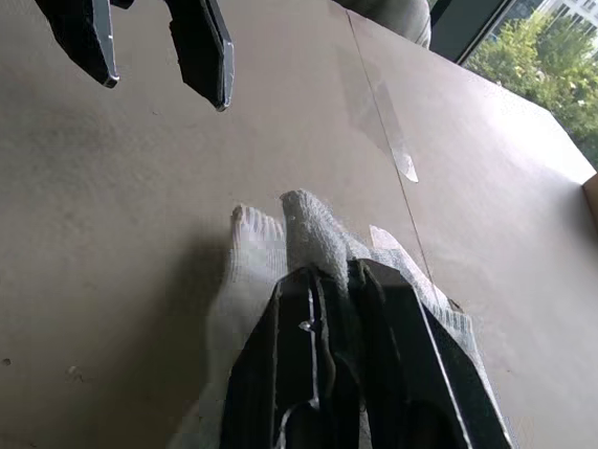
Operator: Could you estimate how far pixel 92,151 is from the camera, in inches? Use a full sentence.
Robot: Looking through the camera, pixel 92,151 is about 7.3 in away.
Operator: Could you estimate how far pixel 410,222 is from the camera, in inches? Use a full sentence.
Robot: Looking through the camera, pixel 410,222 is about 10.9 in away.
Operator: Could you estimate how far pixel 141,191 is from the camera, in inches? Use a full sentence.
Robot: Looking through the camera, pixel 141,191 is about 7.1 in away.
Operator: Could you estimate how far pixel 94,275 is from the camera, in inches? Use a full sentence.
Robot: Looking through the camera, pixel 94,275 is about 5.7 in away.
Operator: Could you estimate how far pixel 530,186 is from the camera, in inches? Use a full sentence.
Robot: Looking through the camera, pixel 530,186 is about 17.1 in away.
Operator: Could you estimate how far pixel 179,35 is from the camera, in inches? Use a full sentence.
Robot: Looking through the camera, pixel 179,35 is about 7.5 in away.
